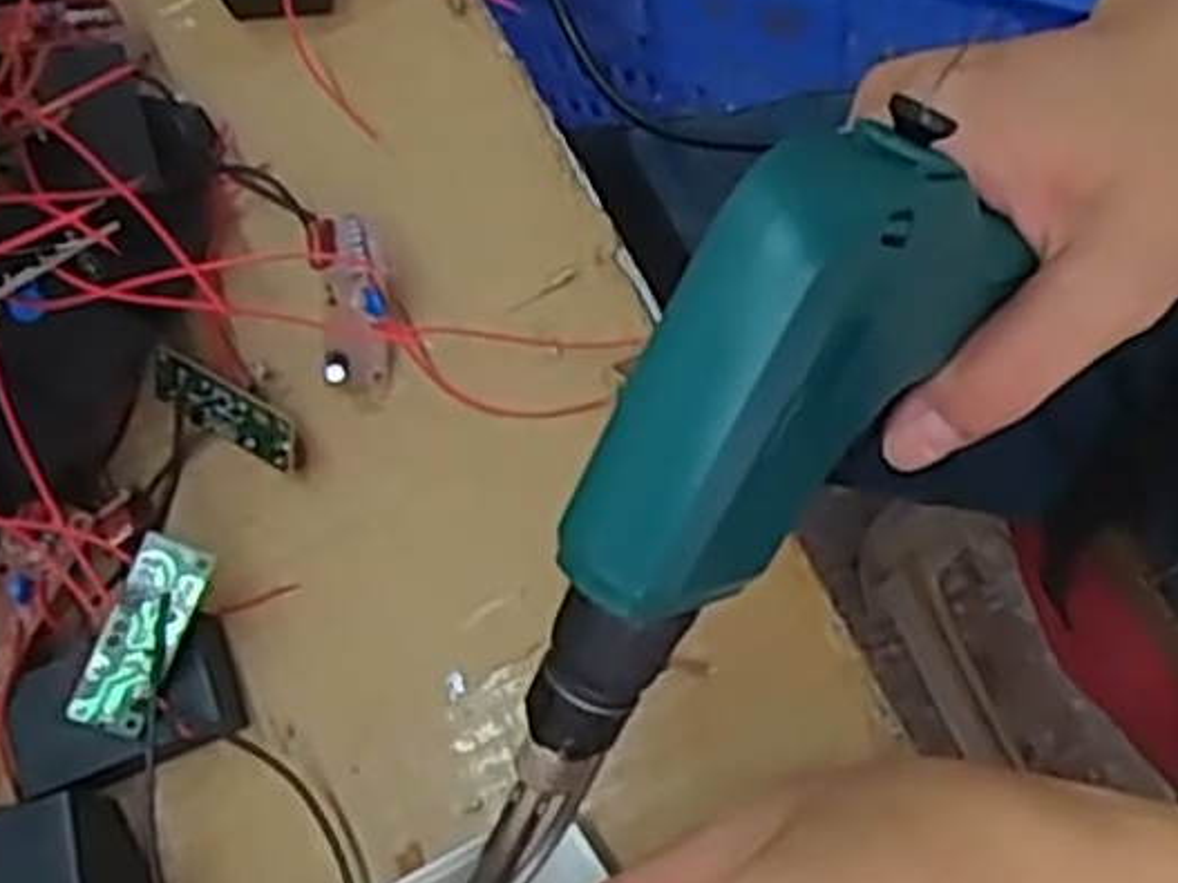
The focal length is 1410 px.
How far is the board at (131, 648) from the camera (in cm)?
31.9
